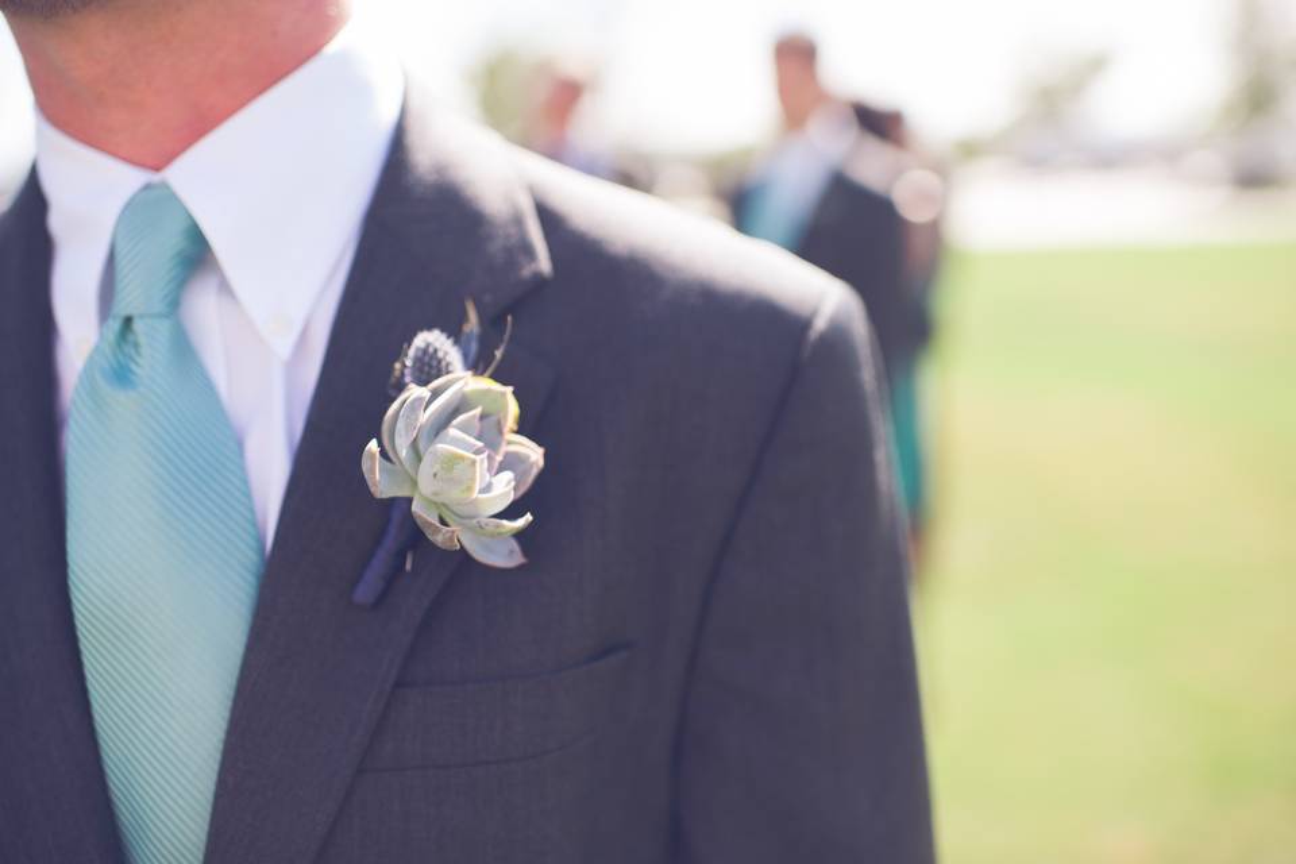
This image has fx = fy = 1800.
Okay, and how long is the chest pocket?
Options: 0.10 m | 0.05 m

0.10 m

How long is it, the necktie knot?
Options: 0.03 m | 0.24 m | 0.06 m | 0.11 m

0.06 m

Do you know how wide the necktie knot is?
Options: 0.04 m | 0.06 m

0.04 m

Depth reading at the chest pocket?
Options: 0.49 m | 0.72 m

0.72 m

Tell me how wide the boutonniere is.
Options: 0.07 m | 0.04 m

0.07 m

